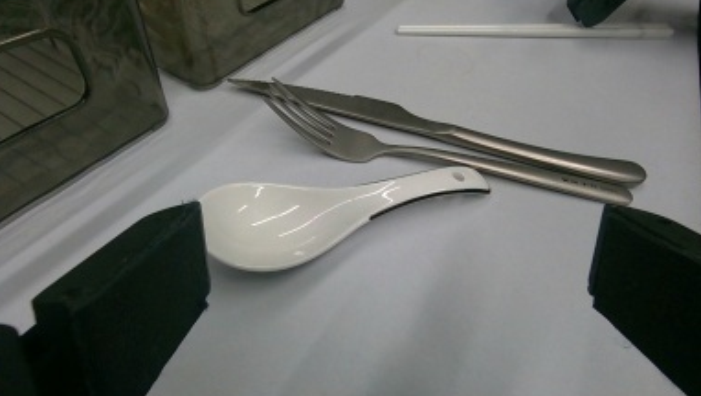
nearer of the knife at pixel 452,131 and the white ceramic spoon at pixel 287,222: white ceramic spoon
sensor-to-metal fork at pixel 358,140 distance (centimeters): 20.4
depth to point 144,305 (centimeters): 6.6
foreground pick, point 467,140 vs point 448,173: point 448,173
point 356,340 camera range (centimeters): 14.1
distance camera to point 700,162 (centimeters): 22.5
